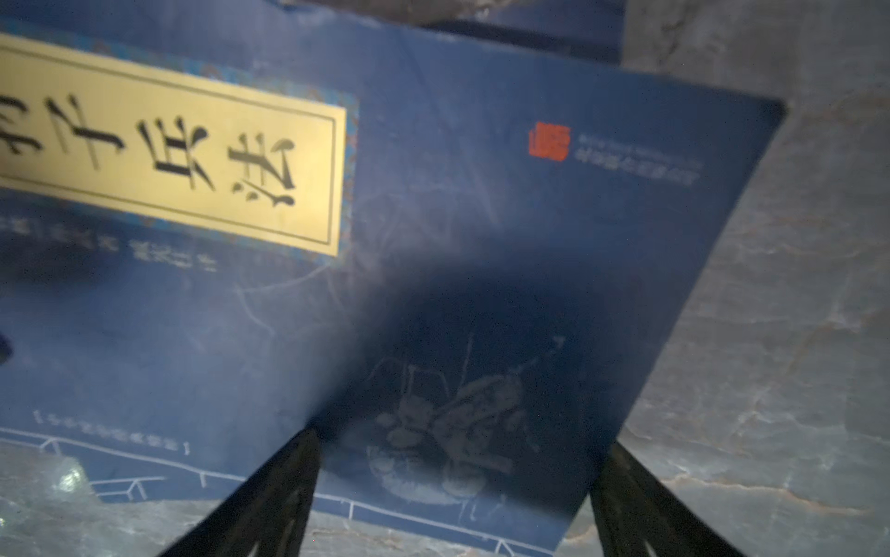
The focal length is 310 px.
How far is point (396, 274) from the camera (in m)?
0.07
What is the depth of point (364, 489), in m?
0.10
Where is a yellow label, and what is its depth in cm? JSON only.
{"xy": [125, 136], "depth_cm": 6.6}
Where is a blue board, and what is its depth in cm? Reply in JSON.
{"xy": [545, 180], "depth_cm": 6.2}
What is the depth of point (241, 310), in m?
0.08
